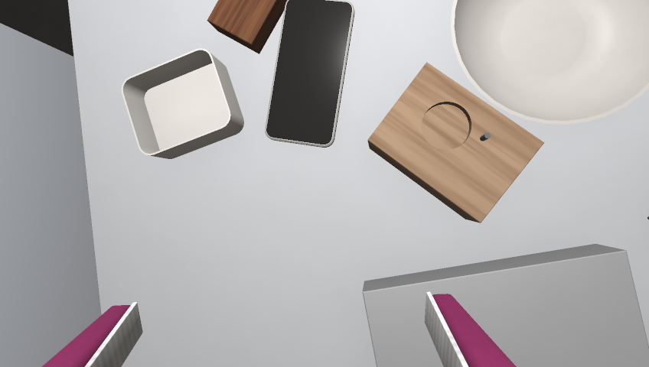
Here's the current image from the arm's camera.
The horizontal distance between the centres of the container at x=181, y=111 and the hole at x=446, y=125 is 0.249 meters.
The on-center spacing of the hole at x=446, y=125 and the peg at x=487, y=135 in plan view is 0.030 meters.
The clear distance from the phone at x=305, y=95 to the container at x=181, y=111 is 0.025 meters.
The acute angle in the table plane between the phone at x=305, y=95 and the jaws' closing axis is 79 degrees.
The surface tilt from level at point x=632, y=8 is 44 degrees.
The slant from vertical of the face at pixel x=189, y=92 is 90 degrees.
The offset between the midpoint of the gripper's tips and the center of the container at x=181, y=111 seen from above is 0.208 meters.
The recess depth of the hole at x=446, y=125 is 0.009 meters.
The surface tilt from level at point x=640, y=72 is 55 degrees.
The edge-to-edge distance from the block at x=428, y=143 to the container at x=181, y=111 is 0.131 meters.
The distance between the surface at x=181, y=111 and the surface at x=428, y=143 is 0.255 meters.
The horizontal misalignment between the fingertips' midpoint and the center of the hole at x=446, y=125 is 0.119 meters.
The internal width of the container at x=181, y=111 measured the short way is 0.078 meters.
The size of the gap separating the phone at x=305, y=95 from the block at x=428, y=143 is 0.035 meters.
